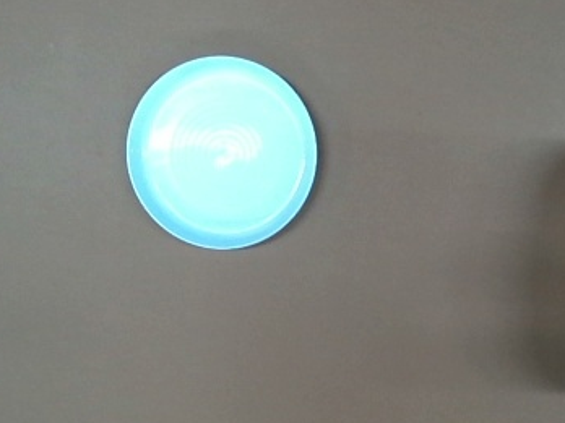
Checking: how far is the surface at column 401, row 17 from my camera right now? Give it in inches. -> Around 24.3 inches
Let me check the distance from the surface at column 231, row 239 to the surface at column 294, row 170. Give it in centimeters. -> Around 9.2 centimeters
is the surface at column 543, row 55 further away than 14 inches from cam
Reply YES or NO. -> YES
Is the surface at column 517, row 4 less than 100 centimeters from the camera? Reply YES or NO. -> YES
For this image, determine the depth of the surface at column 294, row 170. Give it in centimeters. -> Around 62.4 centimeters
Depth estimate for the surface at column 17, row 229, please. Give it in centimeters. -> Around 66.8 centimeters
